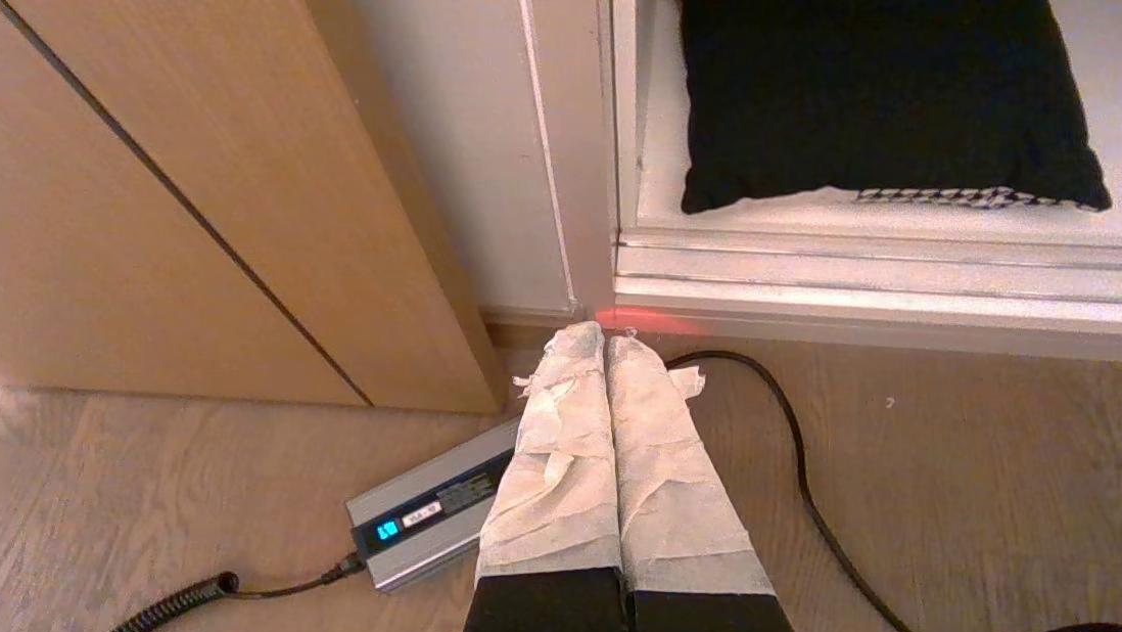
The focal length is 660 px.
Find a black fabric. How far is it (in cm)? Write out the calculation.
Location: (881, 95)
Endpoints: (692, 106), (1081, 106)
Apparent size = 1081 - 692 = 389 px
Real size ≈ 40.4 cm
Depth = focal length × real size / apparent size = 660 × 40.4 / 389 = 68.5 cm
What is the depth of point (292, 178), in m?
0.434
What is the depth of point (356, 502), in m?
0.717
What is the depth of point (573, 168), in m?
0.577
